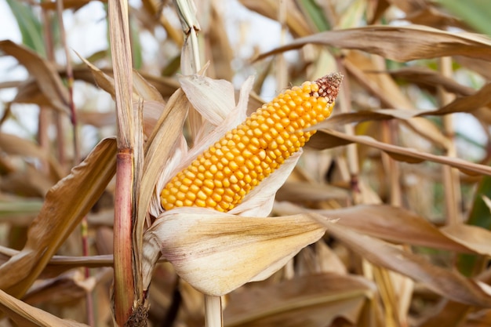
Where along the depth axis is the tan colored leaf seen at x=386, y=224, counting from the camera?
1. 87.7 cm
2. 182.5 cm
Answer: 1. 87.7 cm
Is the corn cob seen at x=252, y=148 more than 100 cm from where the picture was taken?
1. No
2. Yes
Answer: 1. No
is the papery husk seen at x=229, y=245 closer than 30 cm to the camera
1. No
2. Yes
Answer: 1. No
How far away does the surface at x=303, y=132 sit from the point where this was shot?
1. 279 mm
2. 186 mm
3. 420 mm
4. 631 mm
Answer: 4. 631 mm
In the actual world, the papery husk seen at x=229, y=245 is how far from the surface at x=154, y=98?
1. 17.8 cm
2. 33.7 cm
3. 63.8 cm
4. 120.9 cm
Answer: 1. 17.8 cm
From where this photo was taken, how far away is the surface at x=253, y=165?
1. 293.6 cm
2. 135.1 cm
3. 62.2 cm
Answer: 3. 62.2 cm
